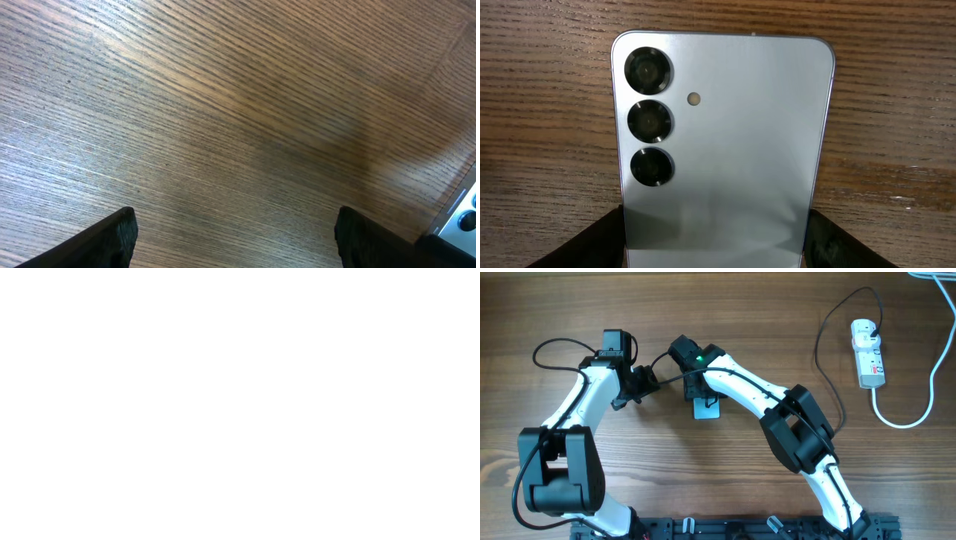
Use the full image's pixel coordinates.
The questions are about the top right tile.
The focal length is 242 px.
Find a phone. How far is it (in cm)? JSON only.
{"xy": [725, 134], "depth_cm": 8.1}
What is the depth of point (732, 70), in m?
0.076
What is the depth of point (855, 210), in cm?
9.6
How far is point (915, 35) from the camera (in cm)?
7.8
